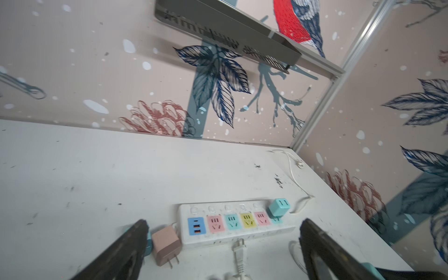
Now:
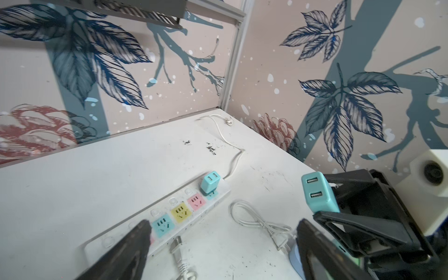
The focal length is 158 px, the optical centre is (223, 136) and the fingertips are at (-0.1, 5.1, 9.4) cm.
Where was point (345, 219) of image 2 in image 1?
out of view
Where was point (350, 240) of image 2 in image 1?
out of view
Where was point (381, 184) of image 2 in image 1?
out of view
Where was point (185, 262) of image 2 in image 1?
[244, 264]
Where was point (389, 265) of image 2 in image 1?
out of view
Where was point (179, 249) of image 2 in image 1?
[242, 249]
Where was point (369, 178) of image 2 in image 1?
out of view
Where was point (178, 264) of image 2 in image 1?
[238, 263]
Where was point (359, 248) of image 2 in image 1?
out of view
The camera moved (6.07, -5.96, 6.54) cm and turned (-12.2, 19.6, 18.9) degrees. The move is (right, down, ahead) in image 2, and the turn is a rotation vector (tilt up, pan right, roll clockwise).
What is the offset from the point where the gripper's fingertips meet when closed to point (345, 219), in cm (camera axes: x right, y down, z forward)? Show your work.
Match in image 1: out of view, so can't triangulate
Depth by eye ~ 16.8 cm
Right of the camera ~ 13.1 cm
Down from the camera ~ 8.3 cm
Offset = (right, down, depth) - fingertips = (13.1, 8.3, 16.8) - (-0.1, 5.1, 9.4) = (13.2, 3.2, 7.4) cm
Would closing now pinch that exact spot? no
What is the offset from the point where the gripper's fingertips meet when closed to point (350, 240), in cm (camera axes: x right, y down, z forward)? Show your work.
Match in image 1: out of view, so can't triangulate
Depth by eye ~ 19.0 cm
Right of the camera ~ 15.4 cm
Down from the camera ~ 11.8 cm
Offset = (right, down, depth) - fingertips = (15.4, 11.8, 19.0) - (-0.1, 5.1, 9.4) = (15.5, 6.7, 9.6) cm
Would closing now pinch that exact spot? no
